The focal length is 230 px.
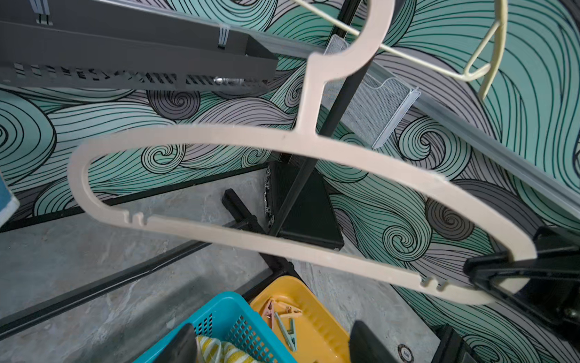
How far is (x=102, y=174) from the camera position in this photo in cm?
52.5

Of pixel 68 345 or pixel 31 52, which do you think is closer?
pixel 31 52

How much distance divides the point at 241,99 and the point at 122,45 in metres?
0.401

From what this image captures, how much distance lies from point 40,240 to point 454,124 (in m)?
0.916

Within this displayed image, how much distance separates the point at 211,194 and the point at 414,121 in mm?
590

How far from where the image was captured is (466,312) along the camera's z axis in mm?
653

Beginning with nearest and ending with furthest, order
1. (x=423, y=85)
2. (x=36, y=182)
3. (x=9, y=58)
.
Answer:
(x=9, y=58), (x=36, y=182), (x=423, y=85)

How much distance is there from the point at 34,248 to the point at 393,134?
34.14 inches

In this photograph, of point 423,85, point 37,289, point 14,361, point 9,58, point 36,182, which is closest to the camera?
point 9,58

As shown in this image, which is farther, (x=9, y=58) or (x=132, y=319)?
(x=132, y=319)

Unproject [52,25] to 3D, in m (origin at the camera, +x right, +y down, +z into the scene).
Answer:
(-0.332, -0.204, 0.315)

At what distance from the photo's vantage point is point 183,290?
0.466 m

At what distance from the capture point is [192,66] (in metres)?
0.357

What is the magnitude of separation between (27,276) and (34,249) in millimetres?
54

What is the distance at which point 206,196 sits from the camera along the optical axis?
0.667 m

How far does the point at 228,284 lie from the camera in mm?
513

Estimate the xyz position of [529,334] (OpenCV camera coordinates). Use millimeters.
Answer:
(562, 339, 574)

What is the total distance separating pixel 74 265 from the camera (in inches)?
16.44

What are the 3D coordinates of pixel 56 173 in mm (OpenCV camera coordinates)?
(-490, -16, 457)

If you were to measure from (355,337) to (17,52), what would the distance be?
14.97 inches

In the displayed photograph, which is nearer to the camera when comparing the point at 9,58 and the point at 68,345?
the point at 9,58

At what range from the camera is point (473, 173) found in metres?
0.591

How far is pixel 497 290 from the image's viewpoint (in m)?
0.206
